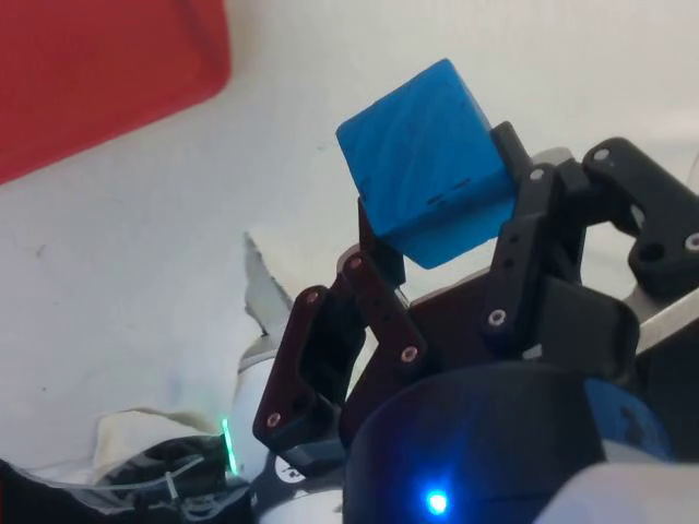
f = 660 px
> i need the depth for the surface at <261, 287>
Roughly is fine. Reply in plain English.
Maybe 61cm.
> Estimate how far from the lens the surface at <253, 205> is. Roughly is fine. Reply in plain English.
Close to 52cm.
> Quick check: how far is the surface at <168, 111> from the surface at <253, 205>? Roughly is fine. Reply in plain English.
Approximately 12cm.
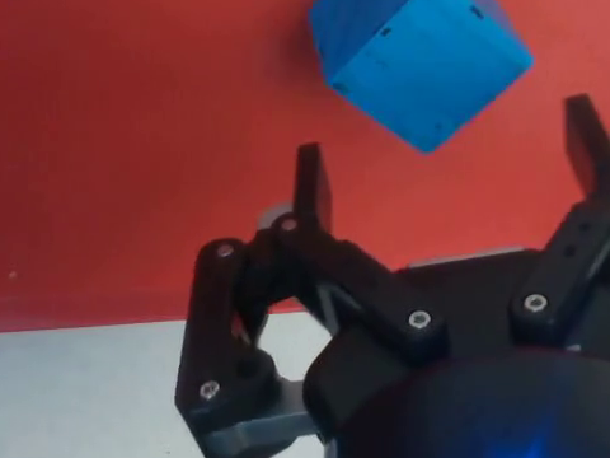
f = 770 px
> i need the depth for the red tray near <79, 120>
Roughly is fine. Reply in plain English.
Maybe 31cm.
> Estimate how far from the lens the surface at <24, 360> is. Roughly is fine. Reply in plain English.
Close to 41cm.
> Quick check: how far is the large blue block near <418, 40> from the red tray near <79, 120>? Roughly is fine. Reply in plain English.
Approximately 14cm.
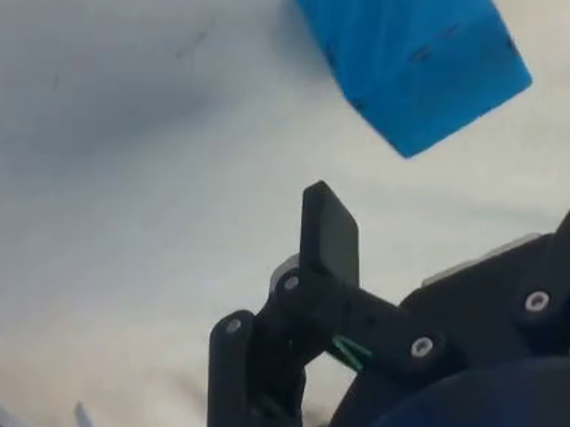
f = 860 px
> i need the depth for the blue cube near <408, 21>
Roughly is fine. Reply in plain English.
Maybe 25cm.
> Estimate how far from the lens the surface at <164, 313> is. Roughly is fine. Reply in plain English.
Close to 43cm.
> Quick check: how far is the blue cube near <408, 21> from the surface at <173, 48>? Roughly is fine. Reply in plain English.
Approximately 8cm.
